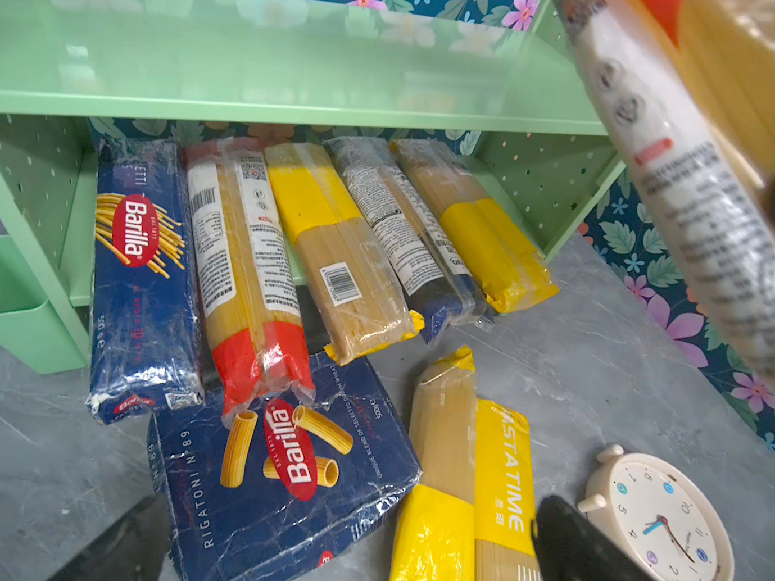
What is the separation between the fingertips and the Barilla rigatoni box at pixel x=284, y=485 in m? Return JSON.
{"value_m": 0.234}

